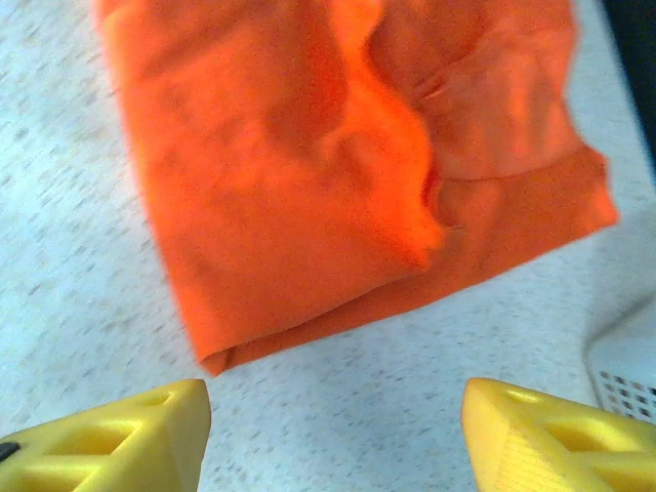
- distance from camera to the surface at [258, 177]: 21 centimetres
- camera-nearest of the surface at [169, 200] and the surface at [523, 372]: The surface at [169, 200]
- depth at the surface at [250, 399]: 23 centimetres
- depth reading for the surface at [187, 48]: 21 centimetres
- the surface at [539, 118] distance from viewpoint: 31 centimetres
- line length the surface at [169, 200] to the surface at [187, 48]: 8 centimetres
